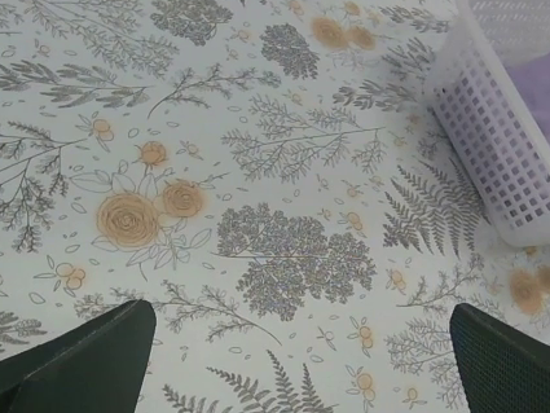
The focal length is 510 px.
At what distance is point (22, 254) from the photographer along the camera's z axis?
300 mm

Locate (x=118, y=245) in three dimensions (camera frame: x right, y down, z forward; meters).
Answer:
(-0.099, 0.025, 0.326)

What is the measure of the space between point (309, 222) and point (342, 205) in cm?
3.8

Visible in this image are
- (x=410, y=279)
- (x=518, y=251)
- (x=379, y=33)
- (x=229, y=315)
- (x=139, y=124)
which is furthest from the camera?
(x=379, y=33)

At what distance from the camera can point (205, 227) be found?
357mm

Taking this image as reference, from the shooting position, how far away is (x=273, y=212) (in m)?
0.386

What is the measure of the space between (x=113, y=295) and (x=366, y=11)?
1.335 ft

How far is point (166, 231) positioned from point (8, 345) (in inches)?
4.53

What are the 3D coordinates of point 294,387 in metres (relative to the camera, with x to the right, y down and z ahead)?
(0.013, 0.121, 0.329)

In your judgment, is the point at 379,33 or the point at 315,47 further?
the point at 379,33

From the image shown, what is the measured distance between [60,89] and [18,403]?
31.6 cm

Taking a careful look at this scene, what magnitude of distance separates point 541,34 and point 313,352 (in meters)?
0.467

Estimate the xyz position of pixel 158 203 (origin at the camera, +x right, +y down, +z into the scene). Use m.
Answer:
(-0.078, -0.001, 0.350)

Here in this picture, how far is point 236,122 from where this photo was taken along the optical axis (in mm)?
410

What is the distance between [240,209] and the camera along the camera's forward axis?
37.5 centimetres

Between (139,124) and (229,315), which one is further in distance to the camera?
(139,124)

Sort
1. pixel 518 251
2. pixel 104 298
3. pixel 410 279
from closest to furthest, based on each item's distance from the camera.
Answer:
pixel 104 298
pixel 410 279
pixel 518 251

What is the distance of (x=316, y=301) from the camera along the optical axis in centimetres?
36.7

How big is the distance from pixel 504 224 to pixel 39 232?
0.393 m

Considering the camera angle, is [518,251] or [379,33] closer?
[518,251]

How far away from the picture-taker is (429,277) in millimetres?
423

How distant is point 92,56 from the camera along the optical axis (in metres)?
0.382

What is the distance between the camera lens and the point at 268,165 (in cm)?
40.4
